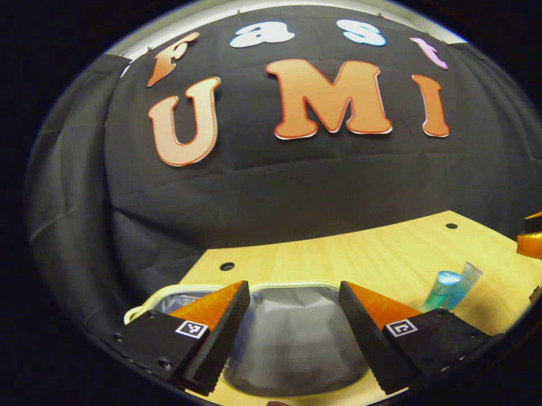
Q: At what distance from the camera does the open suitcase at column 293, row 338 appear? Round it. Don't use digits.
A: twenty-three centimetres
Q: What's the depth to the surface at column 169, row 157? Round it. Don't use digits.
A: fifty-three centimetres
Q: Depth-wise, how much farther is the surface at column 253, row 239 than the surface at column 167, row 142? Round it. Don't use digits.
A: fifteen centimetres
